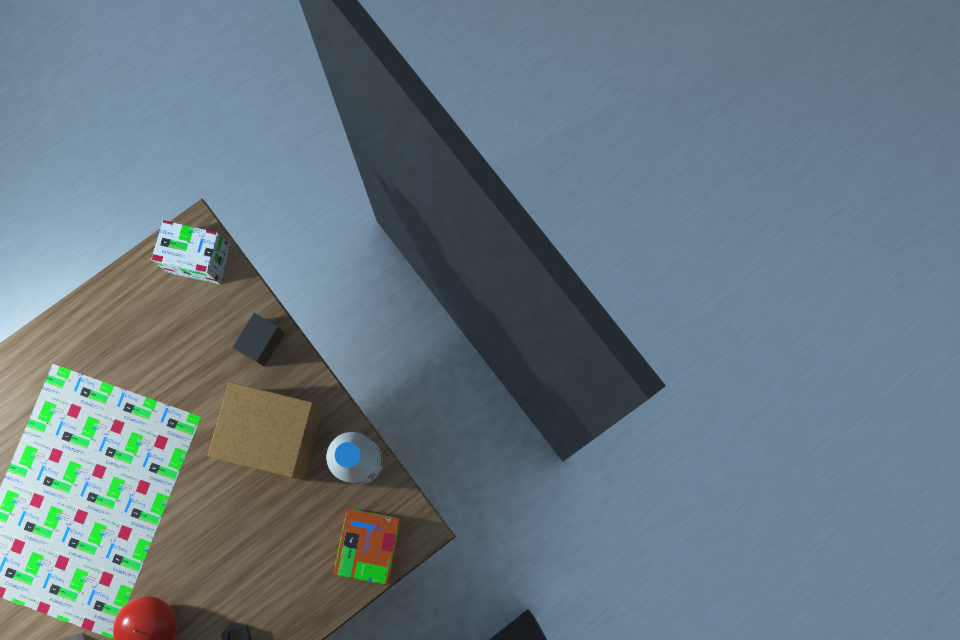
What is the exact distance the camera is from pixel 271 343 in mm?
1444

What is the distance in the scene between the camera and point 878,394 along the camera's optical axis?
2.126m

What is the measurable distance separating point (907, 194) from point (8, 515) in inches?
66.96

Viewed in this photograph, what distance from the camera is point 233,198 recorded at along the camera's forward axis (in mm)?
2196

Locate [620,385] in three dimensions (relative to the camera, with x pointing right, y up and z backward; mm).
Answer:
(137, -64, -1096)

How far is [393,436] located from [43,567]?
79.5 cm

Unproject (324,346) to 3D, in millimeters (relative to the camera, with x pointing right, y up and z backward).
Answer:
(-297, -51, -2144)

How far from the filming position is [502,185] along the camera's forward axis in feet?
3.462

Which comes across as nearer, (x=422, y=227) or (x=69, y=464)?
(x=69, y=464)

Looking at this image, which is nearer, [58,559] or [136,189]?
[58,559]

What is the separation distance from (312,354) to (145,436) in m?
0.240

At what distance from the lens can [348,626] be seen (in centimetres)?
205.3

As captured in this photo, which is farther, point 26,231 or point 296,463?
point 26,231

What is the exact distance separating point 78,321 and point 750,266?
1.262 meters

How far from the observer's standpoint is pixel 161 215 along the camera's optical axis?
219.0 centimetres

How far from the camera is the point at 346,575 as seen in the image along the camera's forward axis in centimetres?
139.8

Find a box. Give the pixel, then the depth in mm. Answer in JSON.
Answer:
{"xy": [191, 252], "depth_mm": 1423}

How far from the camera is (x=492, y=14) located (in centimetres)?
226.3
